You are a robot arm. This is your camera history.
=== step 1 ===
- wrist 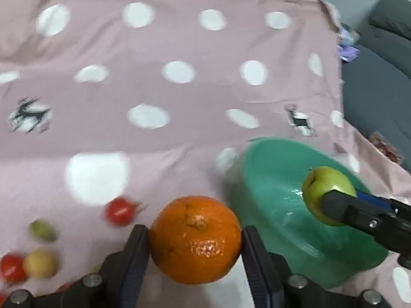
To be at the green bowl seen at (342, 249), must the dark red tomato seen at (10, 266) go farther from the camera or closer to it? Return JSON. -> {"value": "farther"}
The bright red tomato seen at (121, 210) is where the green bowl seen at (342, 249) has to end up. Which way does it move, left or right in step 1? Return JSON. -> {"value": "left"}
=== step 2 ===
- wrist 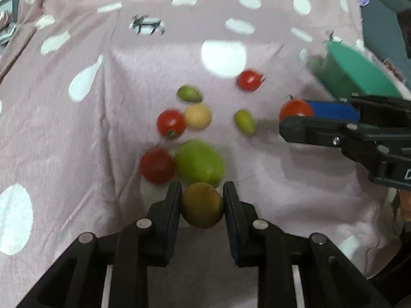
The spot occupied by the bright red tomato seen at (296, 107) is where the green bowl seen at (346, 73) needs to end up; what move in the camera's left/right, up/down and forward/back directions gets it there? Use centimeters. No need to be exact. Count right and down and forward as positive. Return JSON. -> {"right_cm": -11, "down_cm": 6, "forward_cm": -6}
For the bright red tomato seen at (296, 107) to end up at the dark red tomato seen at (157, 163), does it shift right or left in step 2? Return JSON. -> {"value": "left"}
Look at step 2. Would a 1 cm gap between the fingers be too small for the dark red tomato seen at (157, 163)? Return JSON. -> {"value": true}
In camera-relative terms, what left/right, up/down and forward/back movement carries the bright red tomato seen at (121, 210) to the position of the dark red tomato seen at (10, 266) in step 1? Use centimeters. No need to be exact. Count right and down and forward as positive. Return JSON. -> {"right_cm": -8, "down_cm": 4, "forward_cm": -9}
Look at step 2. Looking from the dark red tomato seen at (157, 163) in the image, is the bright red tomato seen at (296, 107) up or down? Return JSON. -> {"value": "up"}
